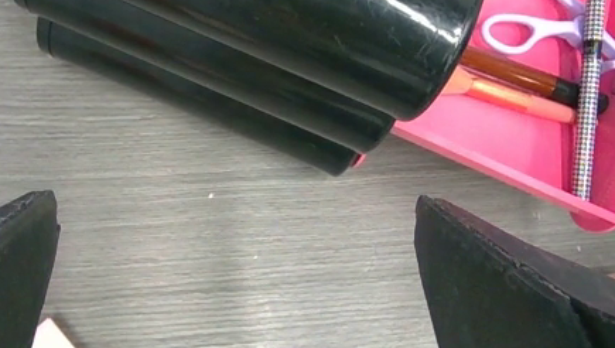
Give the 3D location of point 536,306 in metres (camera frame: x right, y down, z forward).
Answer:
(0.033, 0.019, 0.094)

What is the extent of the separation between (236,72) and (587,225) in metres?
0.21

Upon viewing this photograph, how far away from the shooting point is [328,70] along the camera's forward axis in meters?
0.23

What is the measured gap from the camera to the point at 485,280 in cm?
11.2

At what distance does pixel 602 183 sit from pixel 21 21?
358mm

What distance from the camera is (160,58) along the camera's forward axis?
0.29m

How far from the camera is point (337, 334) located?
371 millimetres

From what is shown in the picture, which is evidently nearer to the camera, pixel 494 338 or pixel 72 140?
pixel 494 338

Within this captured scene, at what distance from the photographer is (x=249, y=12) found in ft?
0.71

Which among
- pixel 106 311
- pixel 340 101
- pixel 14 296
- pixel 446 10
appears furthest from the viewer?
pixel 106 311

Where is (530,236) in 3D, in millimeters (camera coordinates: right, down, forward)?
(141, 39, 410)

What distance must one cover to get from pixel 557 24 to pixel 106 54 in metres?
0.26

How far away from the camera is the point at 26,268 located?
0.12 metres

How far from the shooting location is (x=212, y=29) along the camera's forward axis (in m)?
0.23

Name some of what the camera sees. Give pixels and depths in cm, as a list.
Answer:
- orange-handled brush (525, 101): 35.1 cm
- glittery stick (588, 94): 35.3 cm

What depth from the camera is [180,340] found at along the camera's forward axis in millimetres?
352

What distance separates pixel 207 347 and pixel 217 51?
175 mm

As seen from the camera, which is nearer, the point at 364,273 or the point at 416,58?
the point at 416,58
